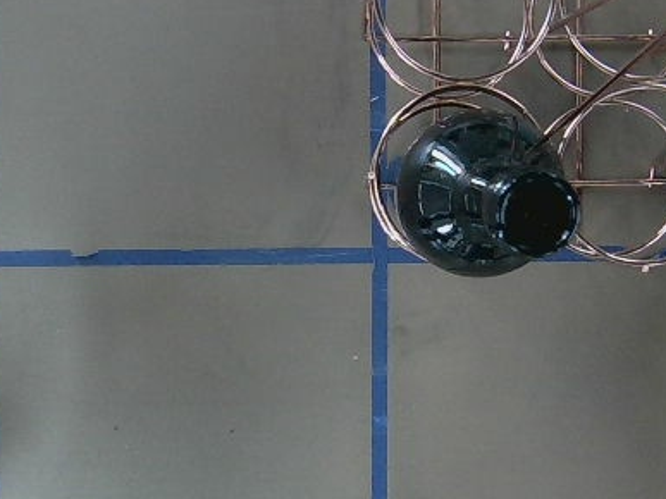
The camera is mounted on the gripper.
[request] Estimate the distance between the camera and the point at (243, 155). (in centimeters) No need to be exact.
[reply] Roughly 49 centimetres from the viewpoint.
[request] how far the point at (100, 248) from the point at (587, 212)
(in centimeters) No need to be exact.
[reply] Estimated: 30 centimetres.
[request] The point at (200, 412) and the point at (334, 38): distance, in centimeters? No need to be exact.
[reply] Close to 25 centimetres.
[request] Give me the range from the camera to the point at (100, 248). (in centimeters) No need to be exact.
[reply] It's 50 centimetres away.
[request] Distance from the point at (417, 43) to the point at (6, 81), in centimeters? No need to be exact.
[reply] Straight line: 25 centimetres.
